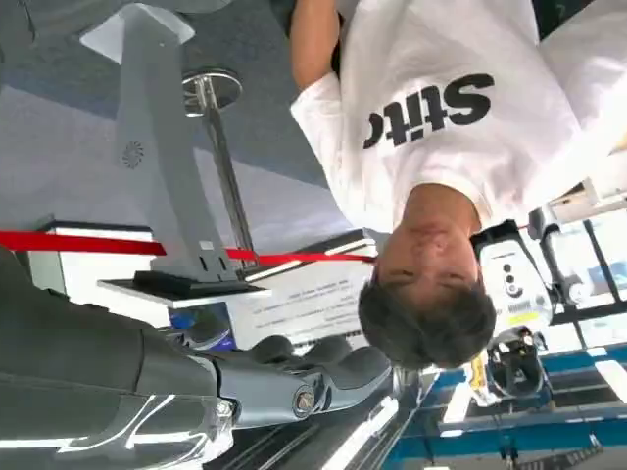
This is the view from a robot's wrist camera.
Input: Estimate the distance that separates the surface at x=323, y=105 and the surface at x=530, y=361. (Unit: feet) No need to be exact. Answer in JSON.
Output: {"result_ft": 5}
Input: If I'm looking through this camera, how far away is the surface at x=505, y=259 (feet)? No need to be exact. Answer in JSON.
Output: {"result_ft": 6}
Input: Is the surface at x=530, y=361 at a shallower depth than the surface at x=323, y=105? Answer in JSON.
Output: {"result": false}
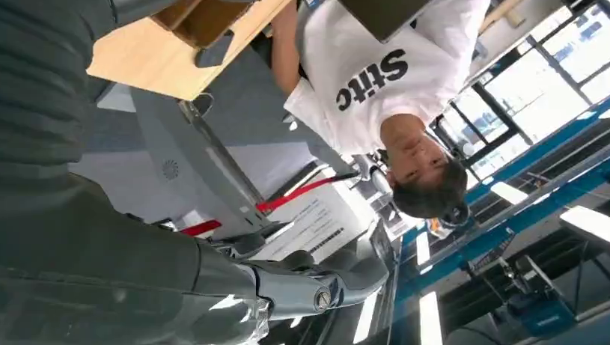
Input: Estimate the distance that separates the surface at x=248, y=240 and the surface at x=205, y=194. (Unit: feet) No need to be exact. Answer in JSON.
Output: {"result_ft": 1}
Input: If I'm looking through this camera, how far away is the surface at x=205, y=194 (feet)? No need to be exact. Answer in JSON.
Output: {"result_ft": 5}
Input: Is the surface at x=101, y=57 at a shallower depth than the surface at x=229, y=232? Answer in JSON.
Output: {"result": true}
